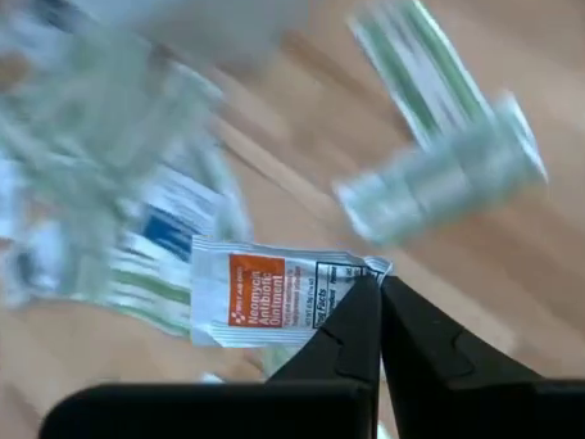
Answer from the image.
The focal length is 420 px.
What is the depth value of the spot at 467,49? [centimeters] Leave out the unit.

17.7

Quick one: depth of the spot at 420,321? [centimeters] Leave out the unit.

7.4

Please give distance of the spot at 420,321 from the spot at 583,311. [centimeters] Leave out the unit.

13.4

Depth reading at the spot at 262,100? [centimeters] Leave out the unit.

21.7

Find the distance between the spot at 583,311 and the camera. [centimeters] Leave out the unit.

16.1

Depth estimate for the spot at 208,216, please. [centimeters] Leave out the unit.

23.0

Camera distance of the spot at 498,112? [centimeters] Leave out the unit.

17.3

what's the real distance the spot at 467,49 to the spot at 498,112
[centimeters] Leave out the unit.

3.2

